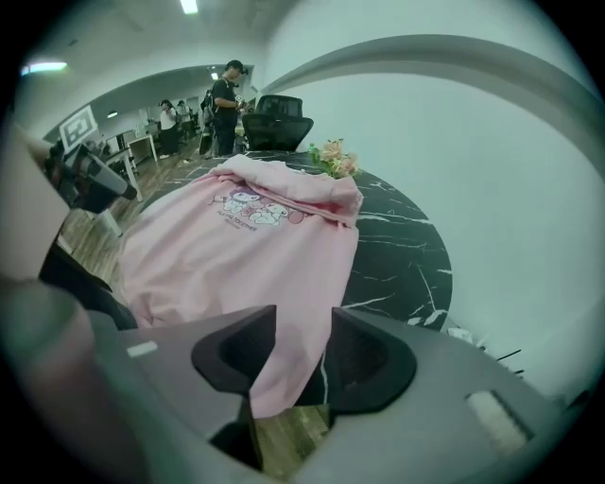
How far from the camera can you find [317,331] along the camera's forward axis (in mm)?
122

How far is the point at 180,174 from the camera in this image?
13.50 inches

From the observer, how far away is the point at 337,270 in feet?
0.578

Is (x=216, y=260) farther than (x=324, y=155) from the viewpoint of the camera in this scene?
No

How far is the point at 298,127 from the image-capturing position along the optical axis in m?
0.919

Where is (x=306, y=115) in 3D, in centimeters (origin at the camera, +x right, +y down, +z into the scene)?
(1.2, -141.0, 136.1)

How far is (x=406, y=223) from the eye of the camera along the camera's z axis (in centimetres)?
31.6

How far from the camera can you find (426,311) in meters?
0.153

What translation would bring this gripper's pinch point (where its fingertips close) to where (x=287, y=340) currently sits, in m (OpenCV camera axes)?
(-0.009, 0.041, 0.006)

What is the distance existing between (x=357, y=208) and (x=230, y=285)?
0.255 m

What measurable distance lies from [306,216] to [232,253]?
14.4 cm

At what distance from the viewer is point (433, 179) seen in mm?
537

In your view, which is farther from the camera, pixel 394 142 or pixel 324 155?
pixel 394 142

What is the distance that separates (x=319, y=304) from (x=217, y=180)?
354 mm

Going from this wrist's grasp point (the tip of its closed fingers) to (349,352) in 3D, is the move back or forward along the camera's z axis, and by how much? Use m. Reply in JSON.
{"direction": "back", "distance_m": 0.036}

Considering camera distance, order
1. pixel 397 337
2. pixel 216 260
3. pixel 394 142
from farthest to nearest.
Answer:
1. pixel 394 142
2. pixel 216 260
3. pixel 397 337

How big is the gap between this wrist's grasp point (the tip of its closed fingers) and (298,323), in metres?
0.036

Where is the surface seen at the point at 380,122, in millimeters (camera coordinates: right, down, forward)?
(469, -721, 691)

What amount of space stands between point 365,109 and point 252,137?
84.8 centimetres

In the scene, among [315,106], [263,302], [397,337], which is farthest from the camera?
[315,106]

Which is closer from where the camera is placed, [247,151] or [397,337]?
[397,337]

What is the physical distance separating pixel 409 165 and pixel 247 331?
933 millimetres

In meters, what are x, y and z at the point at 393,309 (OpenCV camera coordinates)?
(0.112, 0.092, 0.154)

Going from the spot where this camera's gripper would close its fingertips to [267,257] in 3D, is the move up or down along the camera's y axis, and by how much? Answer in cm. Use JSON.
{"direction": "up", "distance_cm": 2.7}

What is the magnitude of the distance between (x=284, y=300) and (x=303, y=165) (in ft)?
1.563

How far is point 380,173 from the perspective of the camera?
81.3 centimetres

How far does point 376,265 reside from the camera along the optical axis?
8.03 inches
